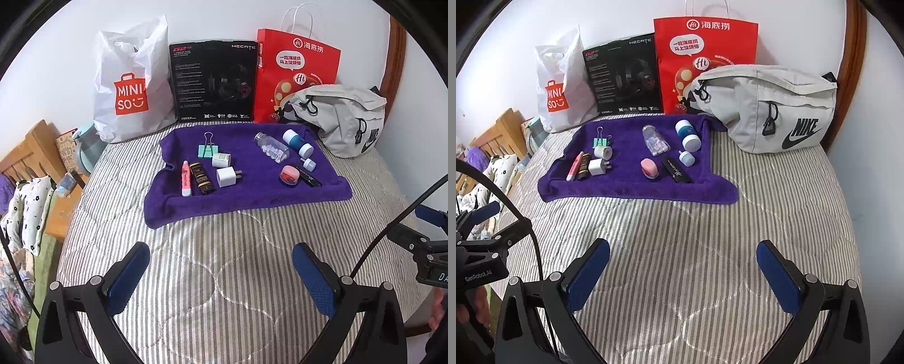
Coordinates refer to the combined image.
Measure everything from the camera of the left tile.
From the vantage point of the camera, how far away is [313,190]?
265mm

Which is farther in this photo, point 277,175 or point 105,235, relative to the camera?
point 277,175

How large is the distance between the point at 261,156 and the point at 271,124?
98 mm

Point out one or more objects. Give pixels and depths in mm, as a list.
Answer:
- white tape roll (221, 159): 319 mm
- purple towel (252, 193): 264 mm
- dark tube (201, 181): 308 mm
- pink tube (186, 182): 306 mm
- white Miniso bag (126, 92): 301 mm
- black box (214, 83): 371 mm

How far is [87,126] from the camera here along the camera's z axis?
0.39 metres

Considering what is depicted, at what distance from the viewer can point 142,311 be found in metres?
0.18

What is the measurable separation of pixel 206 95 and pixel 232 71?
9.3 cm

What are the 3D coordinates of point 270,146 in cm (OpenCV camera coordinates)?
(10.3, -9.9, 34.3)

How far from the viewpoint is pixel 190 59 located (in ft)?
1.02

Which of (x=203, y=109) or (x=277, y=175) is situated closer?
(x=277, y=175)

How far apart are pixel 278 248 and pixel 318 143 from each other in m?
0.33

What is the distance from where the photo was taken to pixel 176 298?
0.20m

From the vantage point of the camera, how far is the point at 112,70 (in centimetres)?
26.3

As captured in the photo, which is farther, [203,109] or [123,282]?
[203,109]

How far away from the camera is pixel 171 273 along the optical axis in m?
0.22

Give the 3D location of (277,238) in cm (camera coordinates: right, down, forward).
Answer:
(8.8, 7.1, 25.5)

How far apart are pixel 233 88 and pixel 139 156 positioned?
0.30 metres

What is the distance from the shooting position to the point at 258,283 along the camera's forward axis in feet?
0.70
